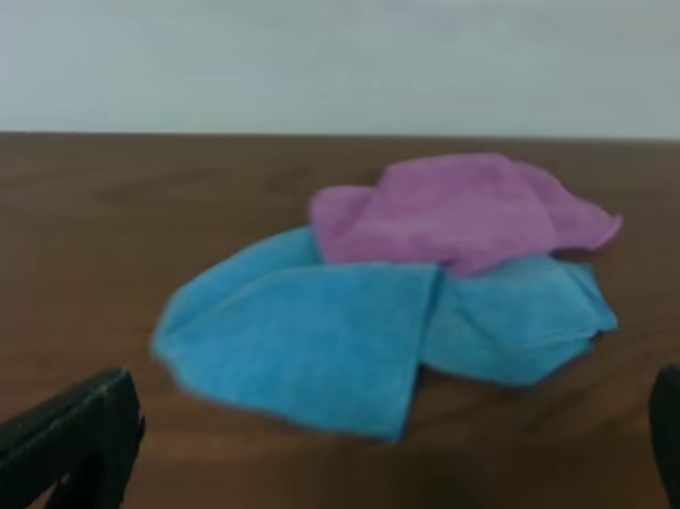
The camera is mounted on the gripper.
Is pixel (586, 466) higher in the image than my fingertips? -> No.
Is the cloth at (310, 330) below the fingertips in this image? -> No.
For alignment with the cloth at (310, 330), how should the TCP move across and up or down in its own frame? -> Left by 1.8 in / down by 4.8 in.
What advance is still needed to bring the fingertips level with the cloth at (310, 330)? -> Approximately 7.3 in.
